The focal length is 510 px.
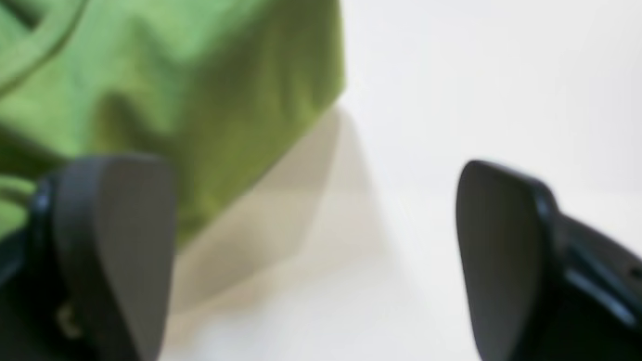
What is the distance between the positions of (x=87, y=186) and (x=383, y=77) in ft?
0.59

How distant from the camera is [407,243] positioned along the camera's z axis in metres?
0.20

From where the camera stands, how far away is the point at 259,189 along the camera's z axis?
206 mm

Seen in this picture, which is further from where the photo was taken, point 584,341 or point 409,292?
point 409,292

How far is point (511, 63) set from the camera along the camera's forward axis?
24.8cm

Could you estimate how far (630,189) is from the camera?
22.9 cm

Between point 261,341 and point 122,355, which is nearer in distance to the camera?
point 122,355

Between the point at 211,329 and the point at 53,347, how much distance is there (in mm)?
113

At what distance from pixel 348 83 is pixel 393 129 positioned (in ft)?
0.10

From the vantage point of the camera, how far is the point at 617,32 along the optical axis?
0.871ft

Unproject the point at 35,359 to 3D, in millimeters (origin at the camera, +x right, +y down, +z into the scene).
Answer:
(-40, 25, 69)

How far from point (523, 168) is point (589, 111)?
48mm

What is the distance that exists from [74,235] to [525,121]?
21.3 cm

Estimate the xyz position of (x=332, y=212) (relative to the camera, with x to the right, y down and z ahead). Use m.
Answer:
(0.005, 0.014, 0.206)

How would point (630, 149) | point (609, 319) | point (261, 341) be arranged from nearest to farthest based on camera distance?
point (609, 319) < point (261, 341) < point (630, 149)

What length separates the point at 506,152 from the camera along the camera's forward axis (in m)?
0.23

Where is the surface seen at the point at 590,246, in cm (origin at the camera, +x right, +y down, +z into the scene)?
(3.9, 1.0, 7.3)

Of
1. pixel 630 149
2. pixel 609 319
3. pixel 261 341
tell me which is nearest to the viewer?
pixel 609 319

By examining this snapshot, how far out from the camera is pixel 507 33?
0.26 metres

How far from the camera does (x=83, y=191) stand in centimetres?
7.2

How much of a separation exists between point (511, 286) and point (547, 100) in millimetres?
188

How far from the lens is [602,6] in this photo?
10.67 inches

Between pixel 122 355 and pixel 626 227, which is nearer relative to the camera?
pixel 122 355
